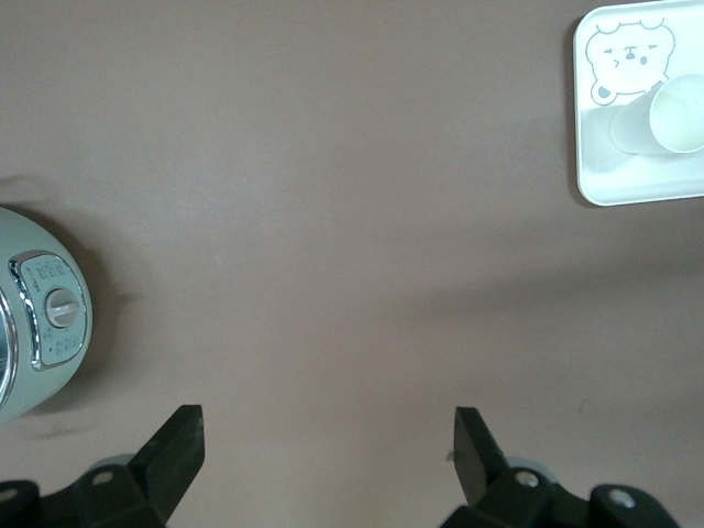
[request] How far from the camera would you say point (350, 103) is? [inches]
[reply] 19.5 inches.
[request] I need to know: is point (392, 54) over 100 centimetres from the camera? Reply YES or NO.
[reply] NO
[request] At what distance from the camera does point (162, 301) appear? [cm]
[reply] Depth: 52.2 centimetres.
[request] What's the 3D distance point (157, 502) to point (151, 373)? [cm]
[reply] About 46.6 centimetres, straight-line.
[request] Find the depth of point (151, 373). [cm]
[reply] Point (151, 373) sits about 53.4 centimetres away.
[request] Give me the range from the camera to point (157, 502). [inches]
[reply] 4.7 inches or so.
